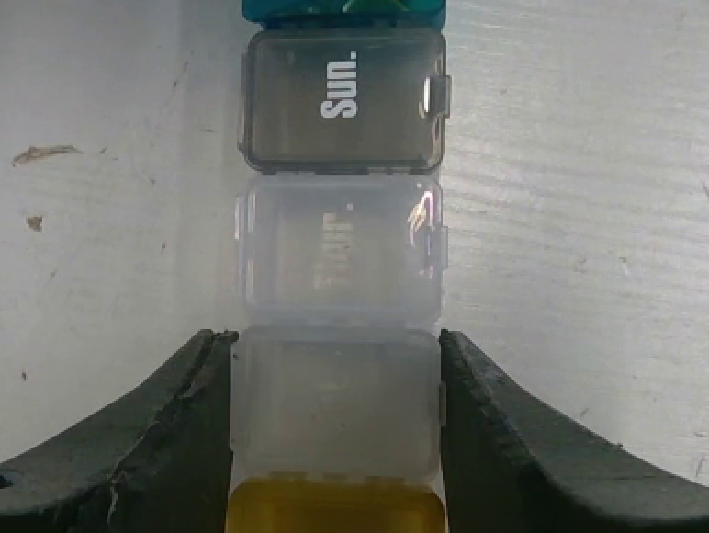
1. Compute the norm of the vector from the point at (x=673, y=359) to the point at (x=85, y=100). Give it in millimetres. Leave out the unit.
142
2. Is the point at (x=673, y=359) more in the foreground than the point at (x=92, y=473)?
Nope.
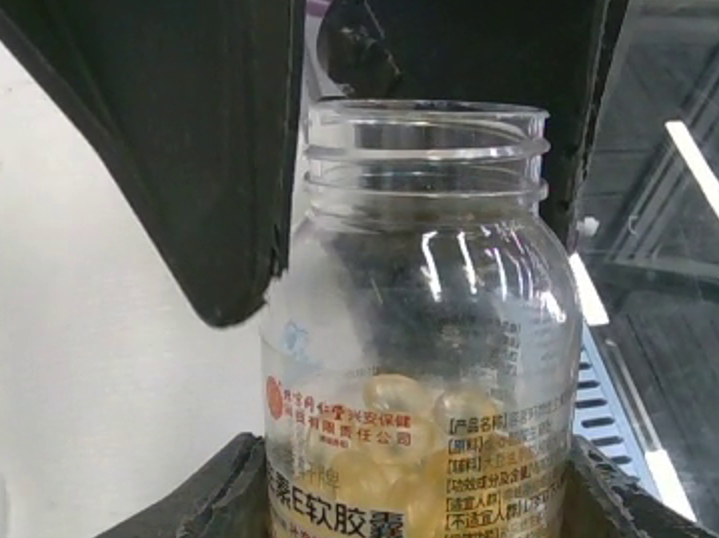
3. Compute the norm of the vector from the point at (x=261, y=479) to the bottle at (x=421, y=475). Give it in millimetres. Leave out the unit.
28
4. Is the point at (x=341, y=209) more in the foreground than the point at (x=601, y=251)?
Yep.
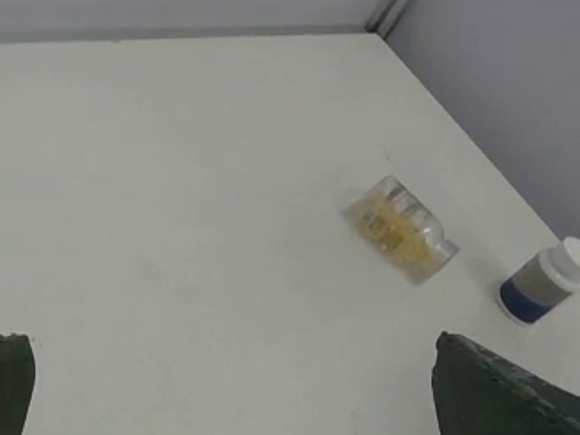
5. Compute the norm of the vector from the point at (x=363, y=156) to the jar at (x=404, y=228). Give it in millimetres. Leave out the unit.
138
6. Is the jar at (x=404, y=228) more in the foreground than the point at (x=39, y=198)?
Nope.
